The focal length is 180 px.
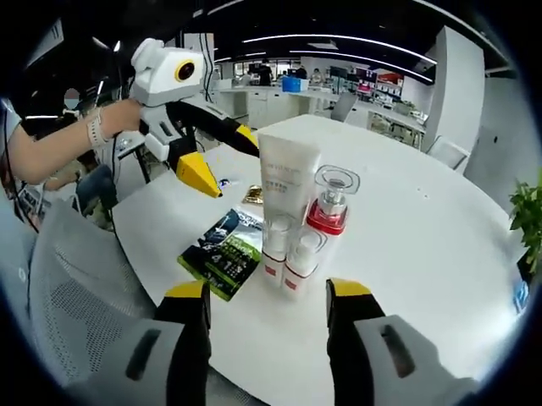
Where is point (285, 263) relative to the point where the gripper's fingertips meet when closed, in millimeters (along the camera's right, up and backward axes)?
(5, -5, -43)

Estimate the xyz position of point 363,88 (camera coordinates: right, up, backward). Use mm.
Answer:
(2386, 2896, -3355)

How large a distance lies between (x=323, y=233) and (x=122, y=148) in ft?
1.67

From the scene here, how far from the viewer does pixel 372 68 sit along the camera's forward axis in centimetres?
360.5

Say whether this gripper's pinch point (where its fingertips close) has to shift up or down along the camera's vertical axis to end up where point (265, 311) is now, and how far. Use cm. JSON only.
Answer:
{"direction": "down", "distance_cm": 8.4}

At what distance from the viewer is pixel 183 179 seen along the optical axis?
0.15m

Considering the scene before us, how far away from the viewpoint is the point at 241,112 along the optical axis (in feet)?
11.60

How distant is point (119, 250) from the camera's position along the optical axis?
0.840 ft

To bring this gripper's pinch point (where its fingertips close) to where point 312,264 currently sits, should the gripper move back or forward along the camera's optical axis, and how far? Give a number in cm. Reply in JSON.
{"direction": "forward", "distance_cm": 2.8}

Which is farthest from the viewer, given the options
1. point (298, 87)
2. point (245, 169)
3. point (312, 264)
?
point (298, 87)

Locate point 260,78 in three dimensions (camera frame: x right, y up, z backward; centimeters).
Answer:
(-21.2, 300.2, -353.4)

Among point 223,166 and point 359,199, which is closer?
point 359,199

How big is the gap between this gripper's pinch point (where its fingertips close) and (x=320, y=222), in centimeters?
5.8

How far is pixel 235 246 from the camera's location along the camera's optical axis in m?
0.28

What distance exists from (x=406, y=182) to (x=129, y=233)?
752mm

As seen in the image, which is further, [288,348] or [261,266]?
[261,266]

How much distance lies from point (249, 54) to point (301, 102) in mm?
3833

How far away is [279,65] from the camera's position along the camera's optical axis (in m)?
4.52

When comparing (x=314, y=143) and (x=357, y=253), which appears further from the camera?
(x=314, y=143)

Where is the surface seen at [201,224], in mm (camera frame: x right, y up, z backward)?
(-127, -41, -315)

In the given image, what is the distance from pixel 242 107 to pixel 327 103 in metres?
1.86

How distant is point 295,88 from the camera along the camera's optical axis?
2292 millimetres

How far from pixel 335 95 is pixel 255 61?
364.1 cm

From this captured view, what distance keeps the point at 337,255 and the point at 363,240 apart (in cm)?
6.6

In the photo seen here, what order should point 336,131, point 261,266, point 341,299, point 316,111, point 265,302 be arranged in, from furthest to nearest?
point 316,111 → point 336,131 → point 261,266 → point 265,302 → point 341,299

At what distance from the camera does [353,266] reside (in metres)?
0.24

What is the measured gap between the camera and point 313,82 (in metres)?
4.46
